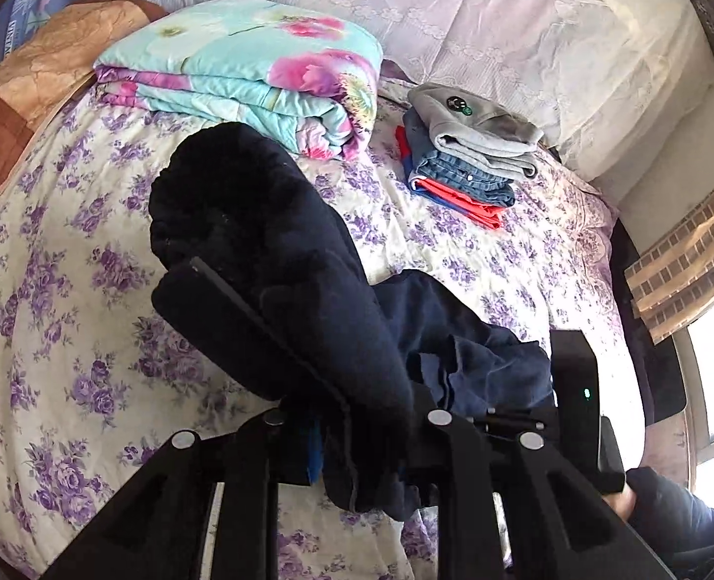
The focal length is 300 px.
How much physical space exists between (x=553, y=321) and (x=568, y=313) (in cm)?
8.9

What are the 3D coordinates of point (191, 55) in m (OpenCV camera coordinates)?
(-0.219, -0.309, 0.261)

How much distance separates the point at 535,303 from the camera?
0.467 m

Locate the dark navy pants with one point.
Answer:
[280, 239]

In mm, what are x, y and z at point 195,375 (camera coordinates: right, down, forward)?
(-122, 65, 198)

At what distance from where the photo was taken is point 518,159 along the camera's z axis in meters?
0.439

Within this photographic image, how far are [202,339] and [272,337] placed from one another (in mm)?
23

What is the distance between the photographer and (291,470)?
62 mm

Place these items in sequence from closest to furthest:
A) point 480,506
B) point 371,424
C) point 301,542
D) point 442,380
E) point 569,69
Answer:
point 480,506
point 371,424
point 301,542
point 442,380
point 569,69

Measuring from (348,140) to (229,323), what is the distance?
373 millimetres

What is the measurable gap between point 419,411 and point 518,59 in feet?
2.624

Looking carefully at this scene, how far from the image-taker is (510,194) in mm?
491

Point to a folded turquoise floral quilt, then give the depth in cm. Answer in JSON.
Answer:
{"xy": [240, 77], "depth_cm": 28.9}

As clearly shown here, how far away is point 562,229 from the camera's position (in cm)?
72.9

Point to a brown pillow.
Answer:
[29, 101]

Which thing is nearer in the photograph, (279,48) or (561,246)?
(279,48)

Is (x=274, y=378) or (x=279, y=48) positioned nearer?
(x=274, y=378)

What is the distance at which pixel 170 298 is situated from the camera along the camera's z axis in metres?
0.070

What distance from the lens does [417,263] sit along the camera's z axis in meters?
0.378

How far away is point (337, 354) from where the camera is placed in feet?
0.245
